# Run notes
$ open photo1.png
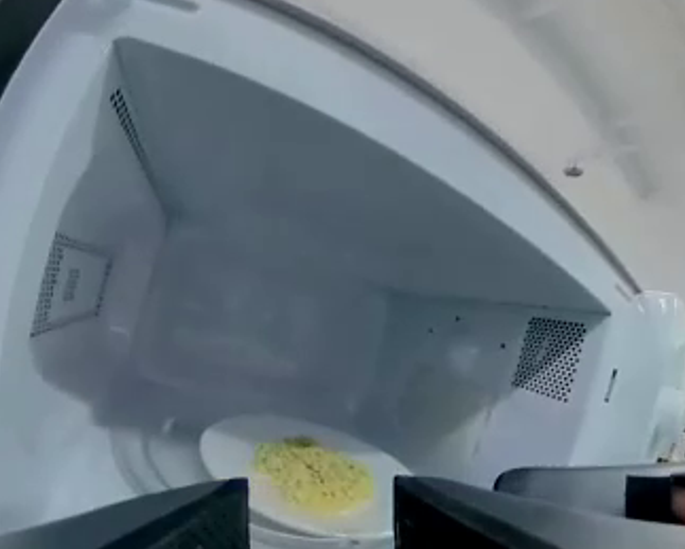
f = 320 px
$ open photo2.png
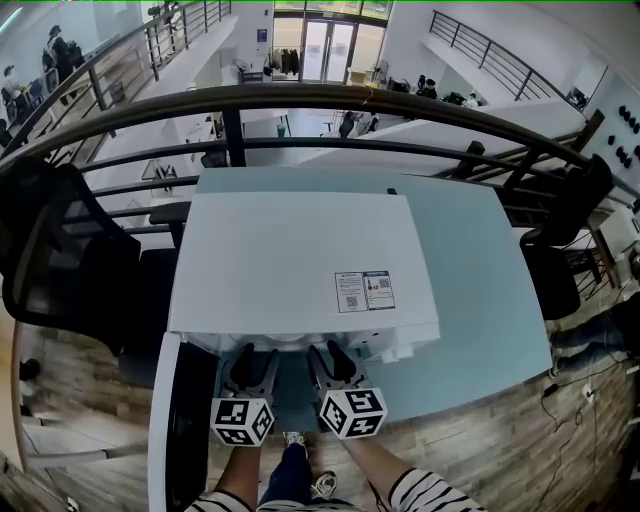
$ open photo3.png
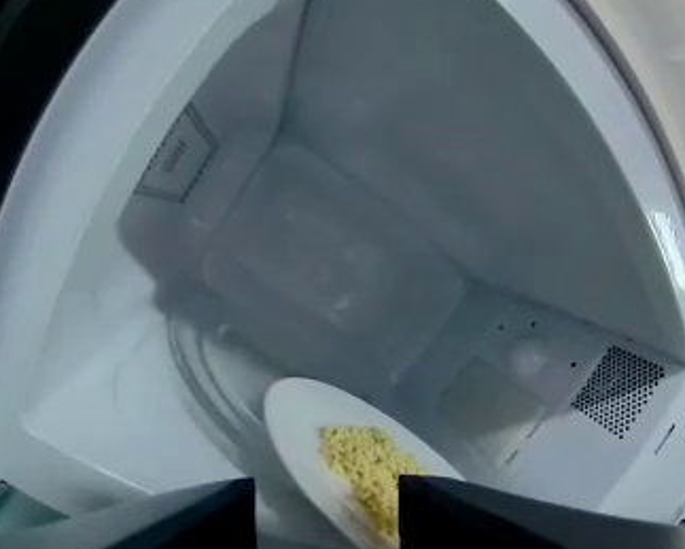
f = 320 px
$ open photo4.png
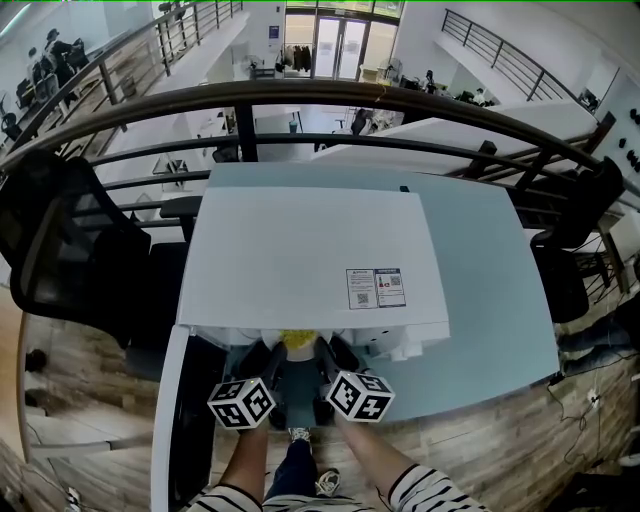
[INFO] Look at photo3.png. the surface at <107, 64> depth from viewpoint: 52 mm
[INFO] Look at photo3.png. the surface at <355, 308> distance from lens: 372 mm
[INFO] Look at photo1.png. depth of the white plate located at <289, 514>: 136 mm
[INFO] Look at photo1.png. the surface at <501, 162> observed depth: 128 mm
